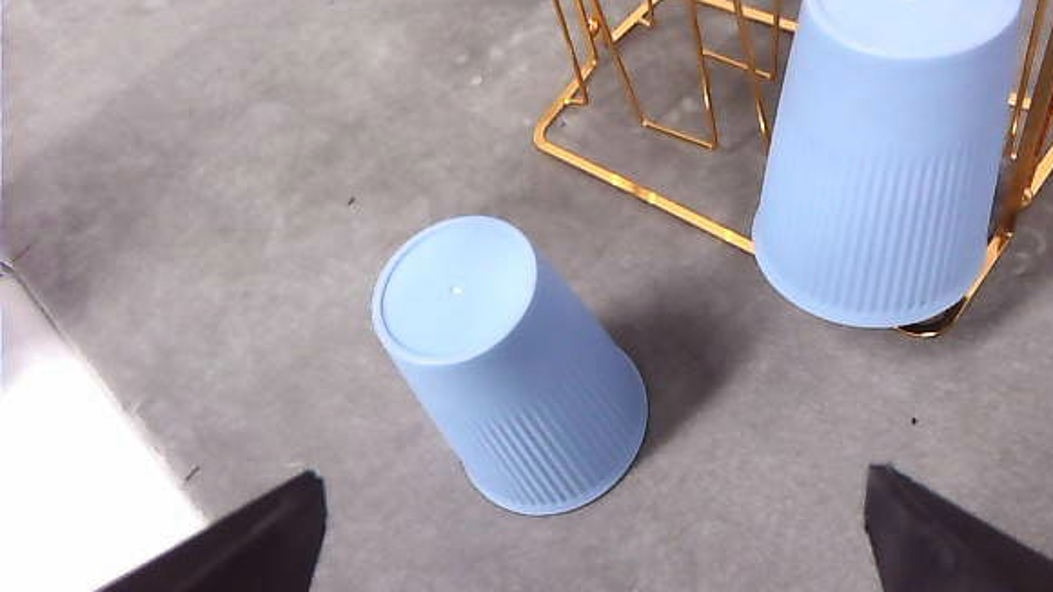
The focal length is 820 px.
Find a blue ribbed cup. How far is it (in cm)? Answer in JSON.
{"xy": [518, 374], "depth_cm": 25.7}
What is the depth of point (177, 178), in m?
0.49
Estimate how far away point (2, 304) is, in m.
0.47
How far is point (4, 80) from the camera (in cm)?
59.6
